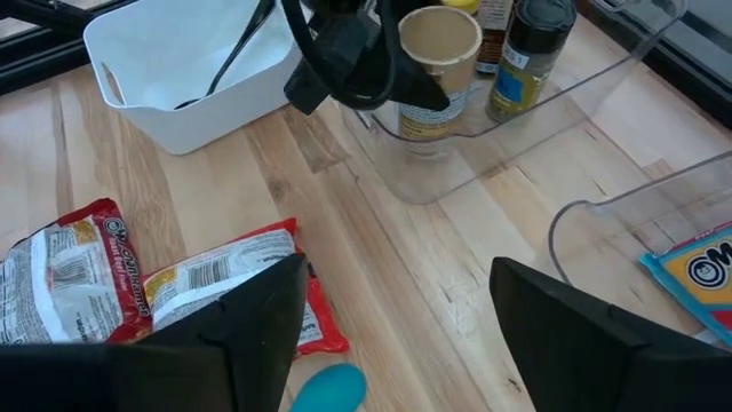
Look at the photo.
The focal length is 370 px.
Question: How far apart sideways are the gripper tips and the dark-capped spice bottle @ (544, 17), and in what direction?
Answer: right: 12.1 centimetres

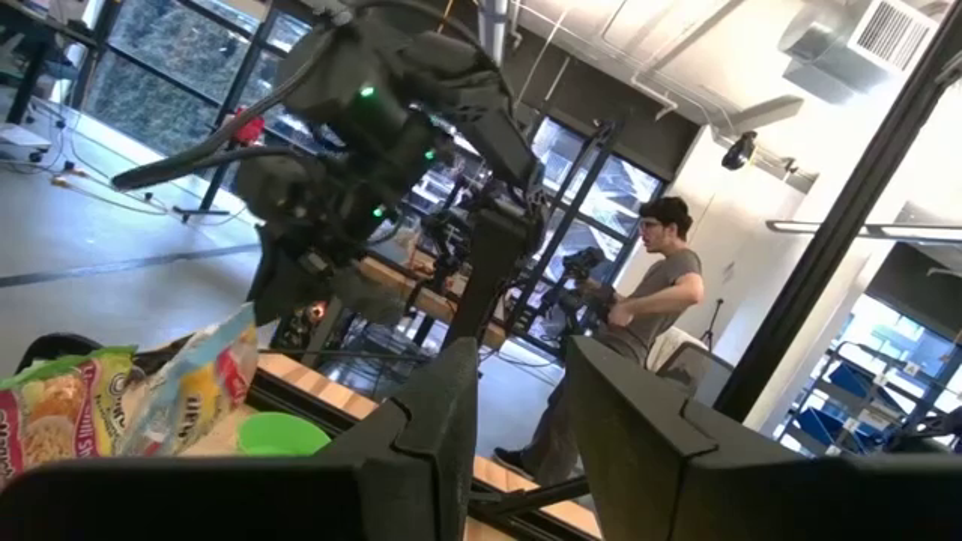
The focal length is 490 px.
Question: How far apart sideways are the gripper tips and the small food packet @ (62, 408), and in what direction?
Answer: left: 33.9 centimetres

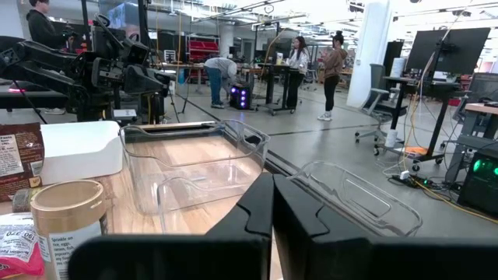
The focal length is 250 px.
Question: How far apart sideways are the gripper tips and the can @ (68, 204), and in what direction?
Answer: left: 18.2 centimetres

